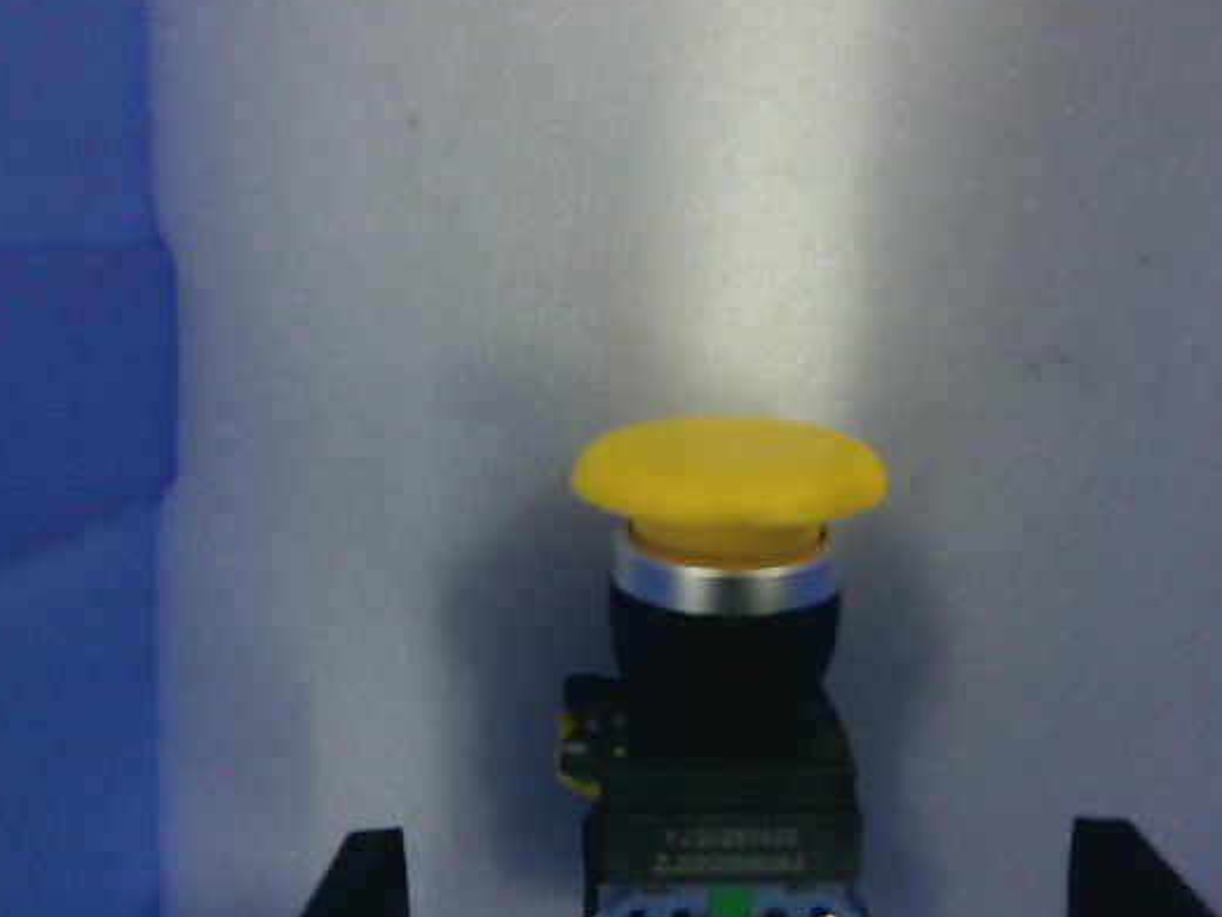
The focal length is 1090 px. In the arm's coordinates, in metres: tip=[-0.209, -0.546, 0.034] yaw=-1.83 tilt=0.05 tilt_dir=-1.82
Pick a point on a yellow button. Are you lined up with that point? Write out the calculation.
Yellow button: at (725, 669)
Going straight down, the gripper lands at: (732, 849)
Gap right in the picture ≈ -0.003 m
Gap up in the picture ≈ 0.034 m
Picture right, in the arm's axes = (cos(yaw), sin(yaw)) = (cos(-1.83), sin(-1.83)) = (-0.256, -0.967)
Picture up, in the arm's axes = (-sin(yaw), cos(yaw)) = (0.967, -0.256)
Move = gap right · picture right + gap up · picture up = -0.003 · (-0.256, -0.967) + 0.034 · (0.967, -0.256) = (0.034, -0.006) m
Target = tip + move = (-0.209, -0.546) + (0.034, -0.006) = (-0.175, -0.552) m
Length of the move = √(0.034² + (-0.006)²) = 0.035 m
Lined up (within 0.02 m)? 0.035 ≥ 0.02, so no
